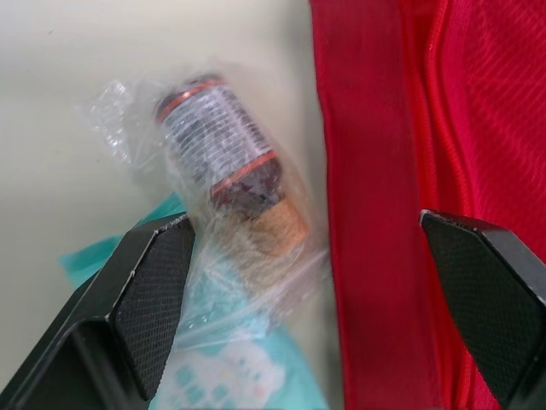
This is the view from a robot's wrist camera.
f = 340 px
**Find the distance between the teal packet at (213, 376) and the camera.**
93 mm

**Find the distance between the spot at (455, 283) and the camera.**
86 mm

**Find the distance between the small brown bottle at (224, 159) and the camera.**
100 mm

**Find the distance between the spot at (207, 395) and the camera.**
94 mm

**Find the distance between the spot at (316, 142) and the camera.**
126 mm

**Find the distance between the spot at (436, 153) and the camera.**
106 mm

